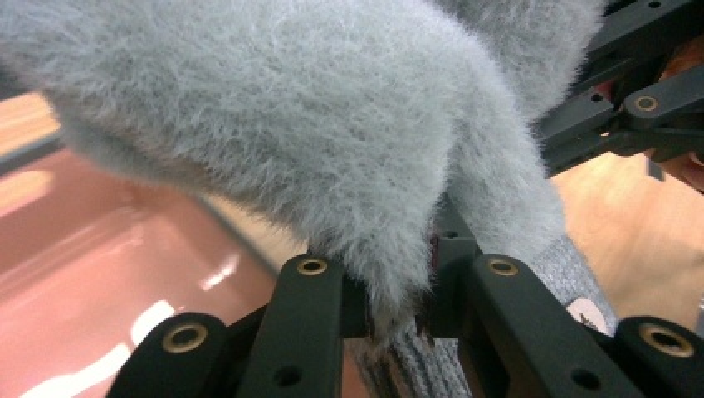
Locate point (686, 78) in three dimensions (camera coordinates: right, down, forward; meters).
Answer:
(0.121, -0.044, 0.130)

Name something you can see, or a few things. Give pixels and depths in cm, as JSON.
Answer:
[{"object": "grey mitten", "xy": [274, 125], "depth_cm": 8.2}]

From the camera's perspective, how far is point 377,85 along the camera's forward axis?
8.5cm

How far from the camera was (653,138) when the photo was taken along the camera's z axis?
0.139m

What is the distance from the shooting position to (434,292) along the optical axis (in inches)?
3.39

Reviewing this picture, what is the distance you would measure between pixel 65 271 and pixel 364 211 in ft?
0.917

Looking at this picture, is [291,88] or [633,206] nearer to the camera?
[291,88]

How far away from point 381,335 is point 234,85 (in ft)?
0.226

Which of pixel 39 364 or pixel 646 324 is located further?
pixel 39 364

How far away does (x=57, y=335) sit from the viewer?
0.778ft

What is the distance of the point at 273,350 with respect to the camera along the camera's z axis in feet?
0.173

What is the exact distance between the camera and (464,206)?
10.4cm

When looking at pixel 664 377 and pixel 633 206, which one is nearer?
pixel 664 377

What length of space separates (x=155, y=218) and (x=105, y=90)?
0.251m

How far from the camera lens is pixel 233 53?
80mm

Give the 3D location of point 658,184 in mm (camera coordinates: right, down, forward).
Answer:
(387, -18, 452)

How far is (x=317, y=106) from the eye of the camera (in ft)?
0.268

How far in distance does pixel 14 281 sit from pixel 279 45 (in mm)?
290
